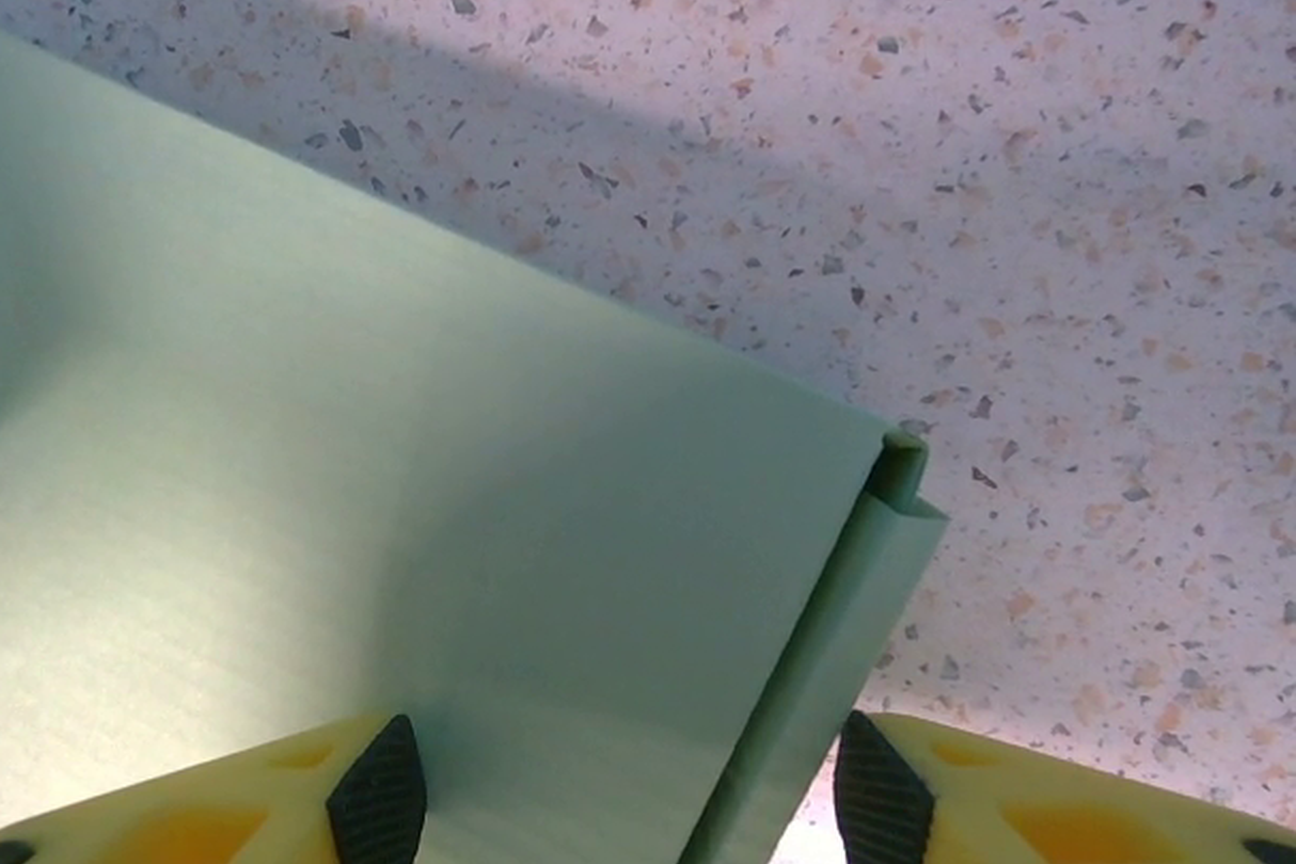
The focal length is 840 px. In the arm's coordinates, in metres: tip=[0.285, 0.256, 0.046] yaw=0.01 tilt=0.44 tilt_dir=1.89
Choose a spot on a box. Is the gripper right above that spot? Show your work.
Box: at (302, 464)
Going straight down, the gripper lands at: (628, 756)
Offset right in the image: about -0.035 m
Offset up in the image: about 0.033 m
Image right, in the arm's axes = (cos(yaw), sin(yaw)) = (cos(0.01), sin(0.01)) = (1.000, 0.010)
Image up, in the arm's axes = (-sin(yaw), cos(yaw)) = (-0.010, 1.000)
Move = offset right * image right + offset up * image up = -0.035 * (1.000, 0.010) + 0.033 * (-0.010, 1.000) = (-0.035, 0.033) m
New position = tip + move = (0.285, 0.256) + (-0.035, 0.033) = (0.250, 0.289) m
Length of the move = sqrt((-0.035)^2 + 0.033^2) = 0.048 m
Lined up (within 0.02 m)? 0.048 >= 0.02, so no
